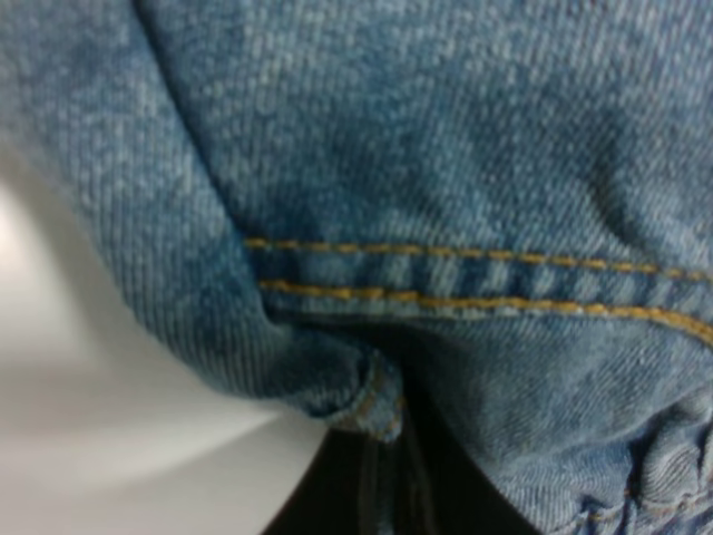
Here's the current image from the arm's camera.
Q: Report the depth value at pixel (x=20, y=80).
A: About 8.6 cm.
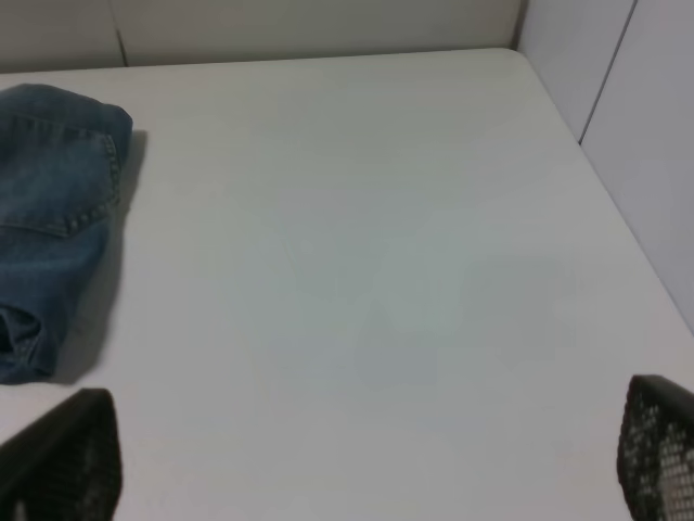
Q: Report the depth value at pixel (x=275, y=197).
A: About 53.6 cm.
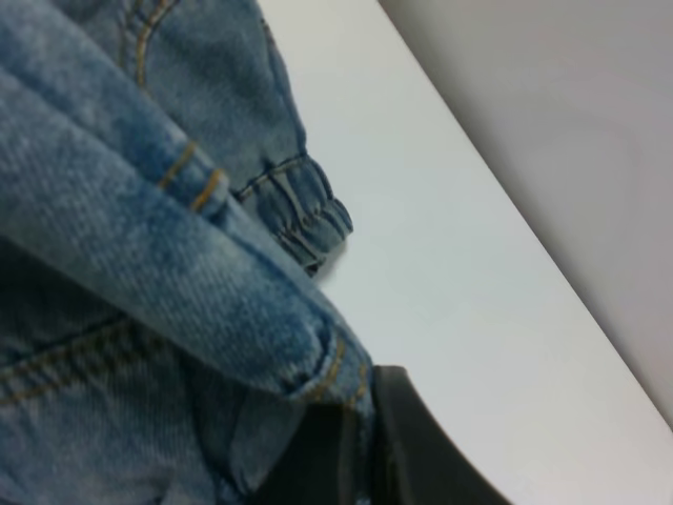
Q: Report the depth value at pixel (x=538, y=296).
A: About 37.9 cm.
